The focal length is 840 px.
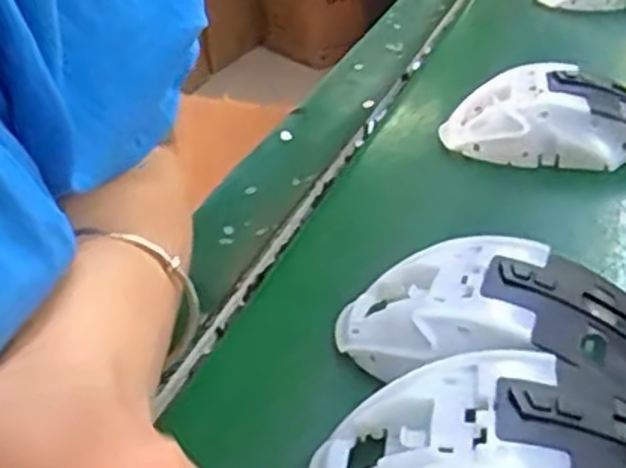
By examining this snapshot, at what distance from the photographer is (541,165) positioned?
0.438 metres

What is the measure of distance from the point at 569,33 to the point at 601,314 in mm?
438

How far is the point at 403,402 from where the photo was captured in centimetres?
26.1

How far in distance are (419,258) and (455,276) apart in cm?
1.8

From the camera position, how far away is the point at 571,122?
430 millimetres

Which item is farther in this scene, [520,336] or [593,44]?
[593,44]

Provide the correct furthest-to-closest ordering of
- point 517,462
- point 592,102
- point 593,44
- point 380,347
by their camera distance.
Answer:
point 593,44 > point 592,102 > point 380,347 > point 517,462

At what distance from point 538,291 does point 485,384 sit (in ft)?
0.173

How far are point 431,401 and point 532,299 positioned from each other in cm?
6.0

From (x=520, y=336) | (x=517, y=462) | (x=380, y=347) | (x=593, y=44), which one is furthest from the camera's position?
(x=593, y=44)

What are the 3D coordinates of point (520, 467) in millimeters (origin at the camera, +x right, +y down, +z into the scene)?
(58, 65, 228)

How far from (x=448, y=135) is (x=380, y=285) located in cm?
15.4

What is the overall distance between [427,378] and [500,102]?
0.750ft

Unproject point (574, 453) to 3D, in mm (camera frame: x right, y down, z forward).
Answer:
(74, 62, 232)

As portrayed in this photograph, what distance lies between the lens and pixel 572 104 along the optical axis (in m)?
0.431

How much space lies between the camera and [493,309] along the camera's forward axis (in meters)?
0.289

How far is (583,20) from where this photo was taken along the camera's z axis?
664 mm

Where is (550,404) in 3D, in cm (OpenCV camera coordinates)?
(7.0, 5.1, 24.3)

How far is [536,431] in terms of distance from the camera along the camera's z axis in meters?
0.236

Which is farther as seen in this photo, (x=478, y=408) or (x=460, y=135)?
(x=460, y=135)

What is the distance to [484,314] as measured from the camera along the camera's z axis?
0.289 m

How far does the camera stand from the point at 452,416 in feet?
0.818

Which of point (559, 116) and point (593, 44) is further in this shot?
point (593, 44)
